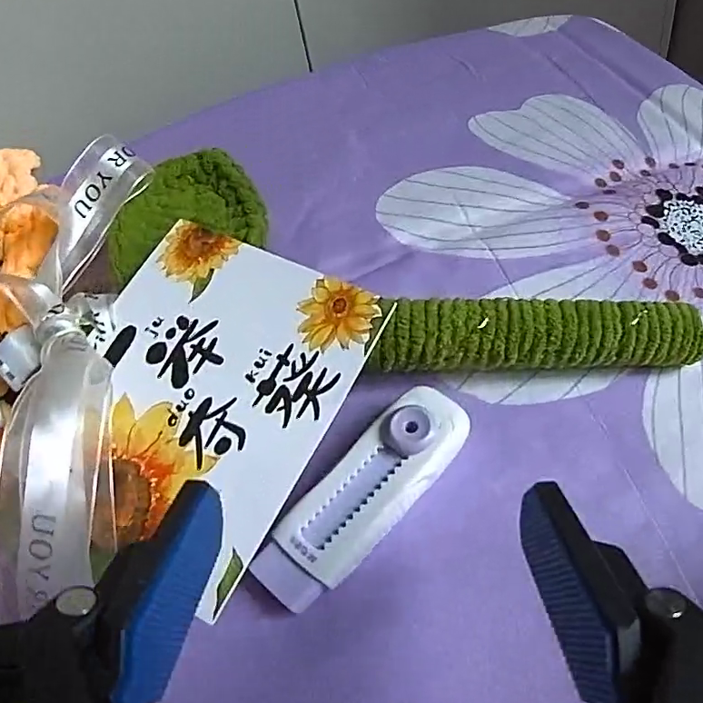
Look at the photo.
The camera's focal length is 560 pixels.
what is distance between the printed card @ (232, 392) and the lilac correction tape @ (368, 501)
5.1 centimeters
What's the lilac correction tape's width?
2.4 centimeters
